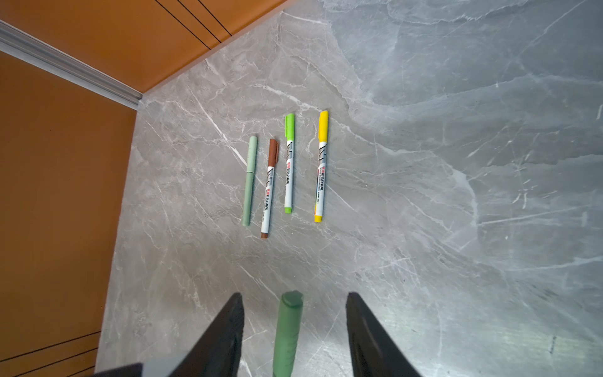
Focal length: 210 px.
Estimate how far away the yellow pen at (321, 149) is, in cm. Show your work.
Real size ≈ 14.2 cm
Edge pixels: (318, 222), (324, 110)
Size in pixels = √((324 - 318)² + (222 - 110)²) = 112 px
Depth = focal length · real size / size in pixels = 210 · 14.2 / 112 = 26.6 cm
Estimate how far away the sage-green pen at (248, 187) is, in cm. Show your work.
Real size ≈ 13.7 cm
Edge pixels: (245, 225), (253, 135)
Size in pixels = √((253 - 245)² + (225 - 135)²) = 90 px
Depth = focal length · real size / size in pixels = 210 · 13.7 / 90 = 32.0 cm
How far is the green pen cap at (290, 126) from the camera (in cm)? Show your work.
Real size ≈ 3.9 cm
Edge pixels: (290, 113), (290, 140)
Size in pixels = 140 - 113 = 27 px
Depth = focal length · real size / size in pixels = 210 · 3.9 / 27 = 30.3 cm
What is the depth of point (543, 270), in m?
0.17
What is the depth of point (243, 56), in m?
0.42
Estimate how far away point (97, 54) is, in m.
0.54
